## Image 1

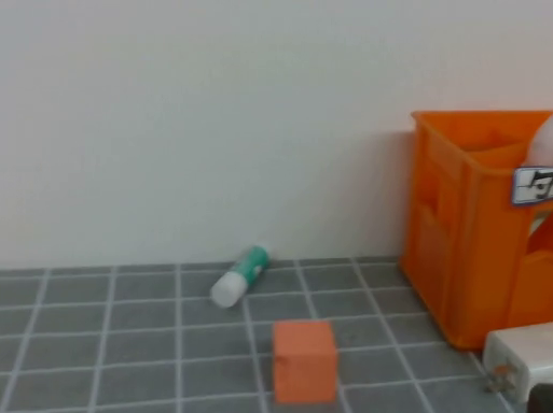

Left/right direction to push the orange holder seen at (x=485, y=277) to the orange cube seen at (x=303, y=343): left.
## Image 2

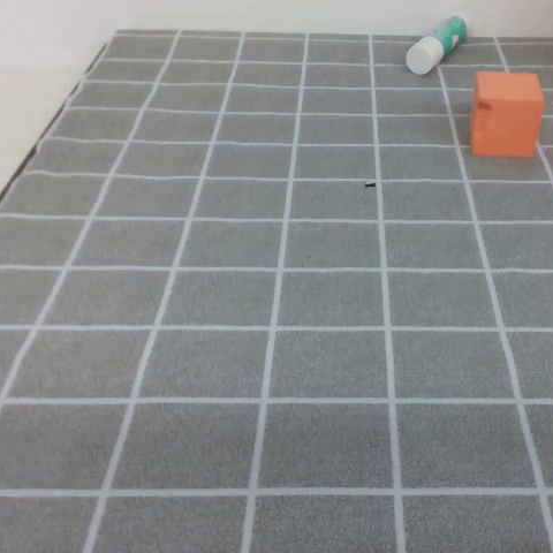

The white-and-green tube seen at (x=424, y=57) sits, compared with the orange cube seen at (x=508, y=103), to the left in the photo.
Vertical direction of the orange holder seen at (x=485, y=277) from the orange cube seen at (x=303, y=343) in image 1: up
